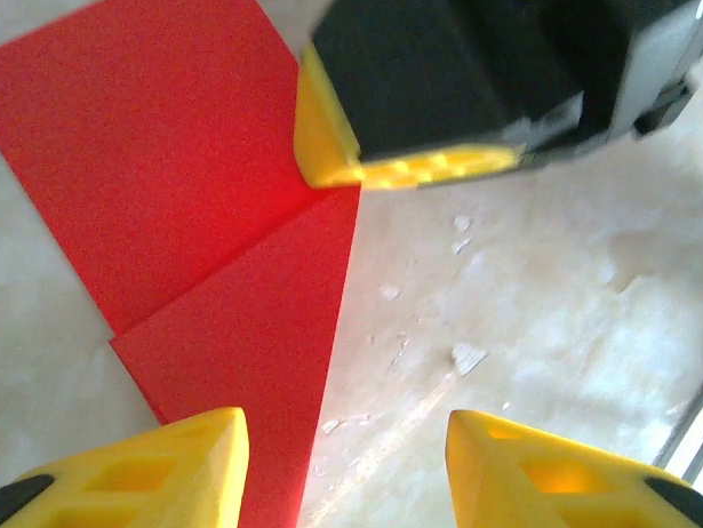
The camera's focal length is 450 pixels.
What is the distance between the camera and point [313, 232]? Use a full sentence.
The scene depth at point [313, 232] is 171 mm.
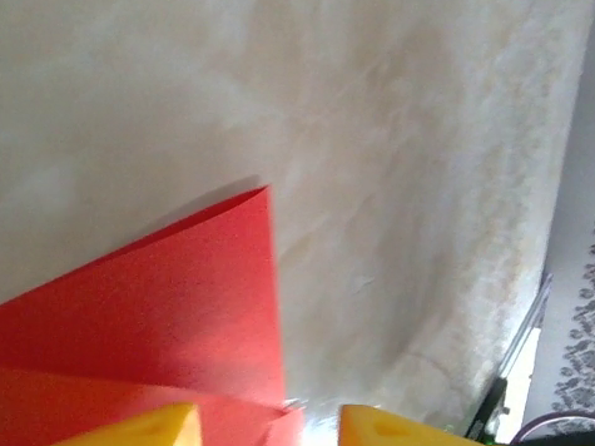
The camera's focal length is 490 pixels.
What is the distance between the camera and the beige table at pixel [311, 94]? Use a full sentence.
The scene depth at the beige table at pixel [311, 94] is 125 mm.
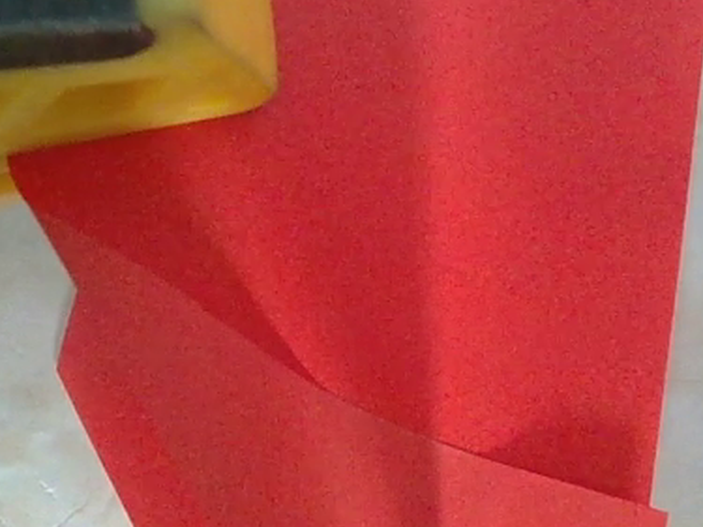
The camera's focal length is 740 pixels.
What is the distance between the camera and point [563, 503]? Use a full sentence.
The scene depth at point [563, 503] is 113 mm.
